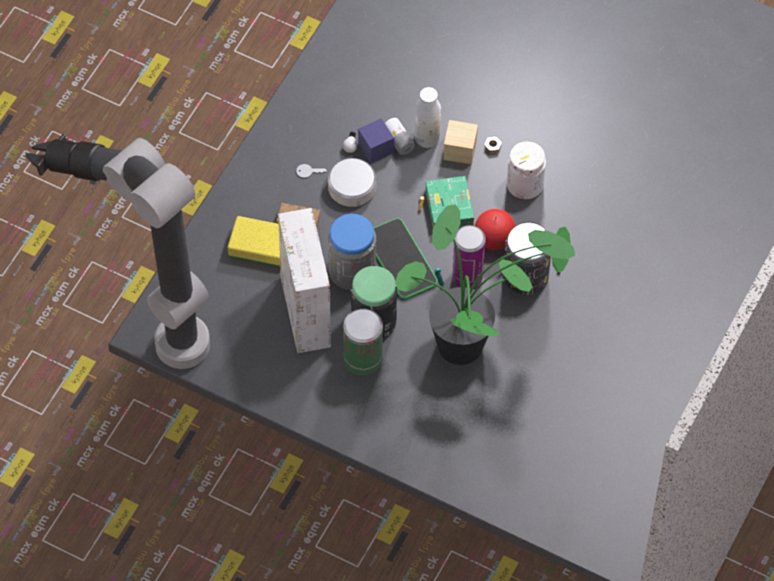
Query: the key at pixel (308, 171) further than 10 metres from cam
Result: no
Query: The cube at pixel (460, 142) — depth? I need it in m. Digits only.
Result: 5.3
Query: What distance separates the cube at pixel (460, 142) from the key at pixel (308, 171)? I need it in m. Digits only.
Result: 0.3
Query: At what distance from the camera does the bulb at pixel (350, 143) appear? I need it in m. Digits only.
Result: 5.4
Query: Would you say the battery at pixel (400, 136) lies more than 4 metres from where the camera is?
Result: yes
